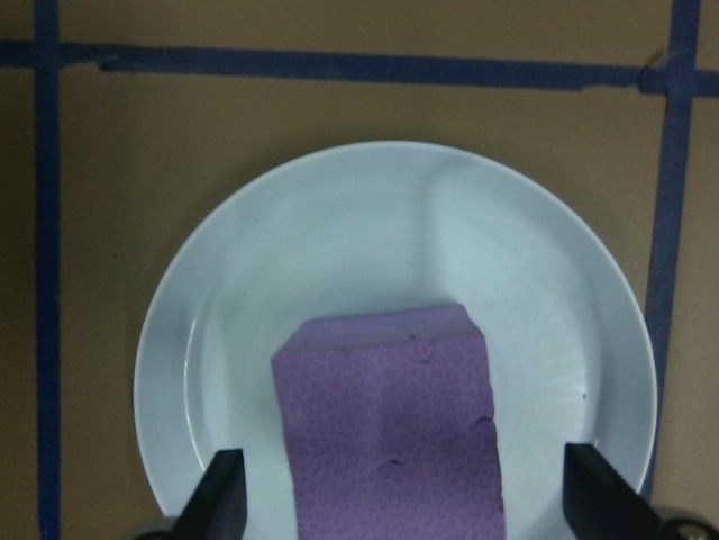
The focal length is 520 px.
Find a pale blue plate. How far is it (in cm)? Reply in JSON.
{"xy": [226, 291], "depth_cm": 21.6}
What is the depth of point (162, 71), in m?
0.216
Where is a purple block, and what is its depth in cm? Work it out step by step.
Location: (387, 428)
Edge pixels: (285, 444), (493, 420)
Span in the image = √((493 − 285)² + (444 − 420)²) = 209 px
True span ≈ 6.6 cm
Depth = focal length × true span ÷ span in the image = 520 × 6.6 ÷ 209 = 16.4 cm
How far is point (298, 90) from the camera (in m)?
0.215
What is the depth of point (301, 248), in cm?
21.5
